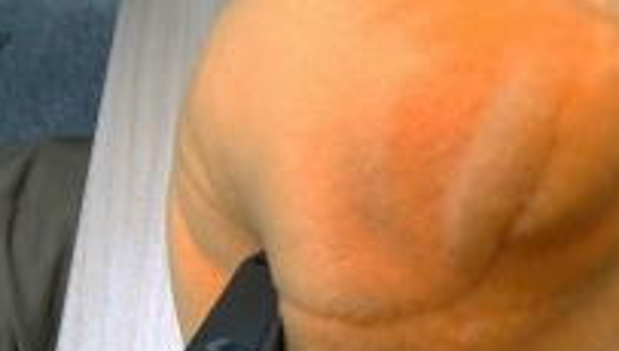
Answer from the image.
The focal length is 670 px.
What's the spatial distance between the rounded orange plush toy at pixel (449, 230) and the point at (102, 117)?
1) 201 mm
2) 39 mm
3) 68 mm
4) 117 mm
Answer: 1
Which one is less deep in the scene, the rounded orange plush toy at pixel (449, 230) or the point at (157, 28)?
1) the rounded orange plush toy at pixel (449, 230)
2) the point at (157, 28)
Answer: 1
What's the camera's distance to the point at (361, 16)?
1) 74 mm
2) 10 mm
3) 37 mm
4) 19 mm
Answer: 1
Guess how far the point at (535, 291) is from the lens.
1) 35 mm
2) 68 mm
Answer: 2
